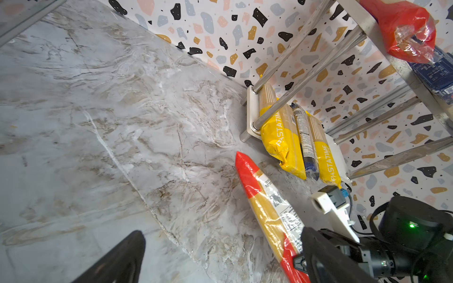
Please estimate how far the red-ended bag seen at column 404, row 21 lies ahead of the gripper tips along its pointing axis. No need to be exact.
The red-ended bag seen at column 404, row 21: 0.19 metres.

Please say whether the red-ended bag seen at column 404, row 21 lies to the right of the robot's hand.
Yes.

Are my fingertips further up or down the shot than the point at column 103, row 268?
The fingertips are further up in the shot.

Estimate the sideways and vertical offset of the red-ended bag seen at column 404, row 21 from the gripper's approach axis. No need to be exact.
Go 0.24 metres right and 0.13 metres up.

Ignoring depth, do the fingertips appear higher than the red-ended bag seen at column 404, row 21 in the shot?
No.

